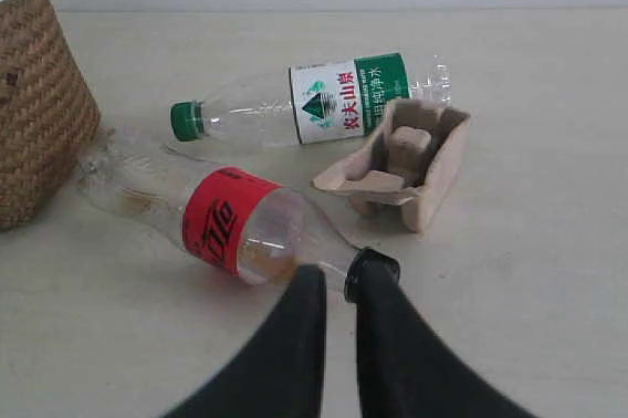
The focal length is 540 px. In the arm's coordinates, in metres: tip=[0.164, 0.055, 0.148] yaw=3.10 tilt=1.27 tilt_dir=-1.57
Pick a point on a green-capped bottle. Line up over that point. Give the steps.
Green-capped bottle: at (324, 102)
Where the gripper would land: below the image
Error right in the image: about -0.026 m
Error up in the image: about 0.283 m
Image right, in the arm's axes = (cos(yaw), sin(yaw)) = (cos(3.10), sin(3.10)) = (-0.999, 0.042)
Image up, in the arm's axes = (-sin(yaw), cos(yaw)) = (-0.042, -0.999)
Move = error right * image right + error up * image up = -0.026 * (-0.999, 0.042) + 0.283 * (-0.042, -0.999) = (0.014, -0.284) m
New position = tip + move = (0.164, 0.055) + (0.014, -0.284) = (0.178, -0.229) m
Length of the move = sqrt(0.014^2 + (-0.284)^2) = 0.284 m
Lined up before the move (within 0.02 m)? 0.284 >= 0.02, so no
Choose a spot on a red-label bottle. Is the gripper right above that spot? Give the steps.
Red-label bottle: at (224, 218)
Where the gripper would land: below the image
Error right in the image: about -0.079 m
Error up in the image: about 0.152 m
Image right, in the arm's axes = (cos(yaw), sin(yaw)) = (cos(3.10), sin(3.10)) = (-0.999, 0.042)
Image up, in the arm's axes = (-sin(yaw), cos(yaw)) = (-0.042, -0.999)
Move = error right * image right + error up * image up = -0.079 * (-0.999, 0.042) + 0.152 * (-0.042, -0.999) = (0.073, -0.155) m
New position = tip + move = (0.164, 0.055) + (0.073, -0.155) = (0.237, -0.100) m
Length of the move = sqrt(0.073^2 + (-0.155)^2) = 0.171 m
Lined up (within 0.02 m)? 0.171 >= 0.02, so no
